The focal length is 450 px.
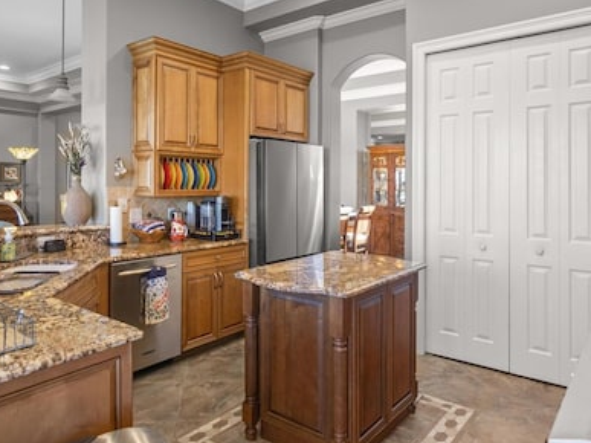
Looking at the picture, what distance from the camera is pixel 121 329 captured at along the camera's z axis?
143 cm

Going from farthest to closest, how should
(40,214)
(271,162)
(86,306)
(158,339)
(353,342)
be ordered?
(40,214)
(271,162)
(158,339)
(86,306)
(353,342)

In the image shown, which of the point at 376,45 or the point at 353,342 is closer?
the point at 353,342

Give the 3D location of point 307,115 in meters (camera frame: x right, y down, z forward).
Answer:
(0.11, -1.13, 4.73)

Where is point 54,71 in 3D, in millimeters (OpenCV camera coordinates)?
(-4273, -2657, 7402)

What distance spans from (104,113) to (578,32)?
346 centimetres

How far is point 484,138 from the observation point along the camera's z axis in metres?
3.41

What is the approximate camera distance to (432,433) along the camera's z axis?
8.54ft

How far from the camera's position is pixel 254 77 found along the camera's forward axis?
397 centimetres

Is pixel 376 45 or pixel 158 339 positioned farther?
pixel 376 45

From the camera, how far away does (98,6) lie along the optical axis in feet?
11.5

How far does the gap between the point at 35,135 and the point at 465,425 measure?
9182 millimetres

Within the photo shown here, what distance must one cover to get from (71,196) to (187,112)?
118 centimetres

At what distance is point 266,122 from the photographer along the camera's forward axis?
413 centimetres

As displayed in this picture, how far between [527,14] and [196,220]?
302 cm

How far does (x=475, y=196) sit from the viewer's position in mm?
3492

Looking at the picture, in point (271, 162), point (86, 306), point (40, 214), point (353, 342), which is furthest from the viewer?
point (40, 214)

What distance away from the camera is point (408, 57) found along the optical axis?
362cm

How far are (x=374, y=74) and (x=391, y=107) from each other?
44.5 inches

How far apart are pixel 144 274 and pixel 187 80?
172 cm

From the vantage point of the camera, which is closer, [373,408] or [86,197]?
[373,408]

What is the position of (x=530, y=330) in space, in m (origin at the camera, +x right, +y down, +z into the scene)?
(1.59, 0.73, 3.37)

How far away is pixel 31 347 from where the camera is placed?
49.0 inches
